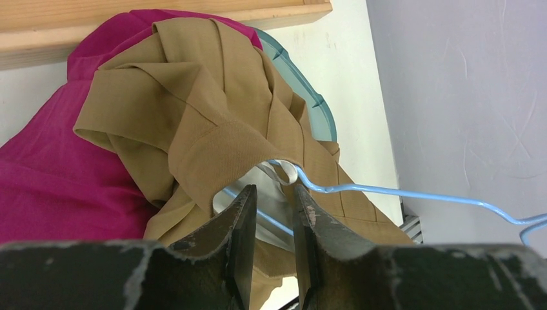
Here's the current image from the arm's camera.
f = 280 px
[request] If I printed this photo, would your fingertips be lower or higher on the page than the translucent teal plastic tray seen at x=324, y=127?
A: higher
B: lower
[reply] B
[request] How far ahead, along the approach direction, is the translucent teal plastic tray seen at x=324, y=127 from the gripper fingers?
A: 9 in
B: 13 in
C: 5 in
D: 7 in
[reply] A
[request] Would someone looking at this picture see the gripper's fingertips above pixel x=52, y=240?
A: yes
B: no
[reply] A
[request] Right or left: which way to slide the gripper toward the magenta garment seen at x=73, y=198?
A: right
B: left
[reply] B
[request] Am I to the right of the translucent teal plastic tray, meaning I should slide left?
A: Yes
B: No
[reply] B
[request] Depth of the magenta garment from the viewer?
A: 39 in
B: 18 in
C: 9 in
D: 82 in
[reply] C
